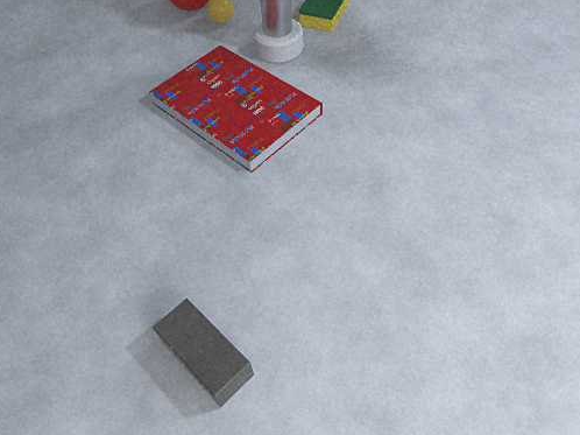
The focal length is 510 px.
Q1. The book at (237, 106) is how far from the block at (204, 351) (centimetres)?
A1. 33.7 cm

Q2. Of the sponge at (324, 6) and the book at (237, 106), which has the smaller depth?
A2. the book

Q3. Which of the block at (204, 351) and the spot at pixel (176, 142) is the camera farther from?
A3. the spot at pixel (176, 142)

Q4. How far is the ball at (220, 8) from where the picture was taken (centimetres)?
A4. 77.8 cm

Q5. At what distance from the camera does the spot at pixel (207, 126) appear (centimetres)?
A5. 64.5 cm

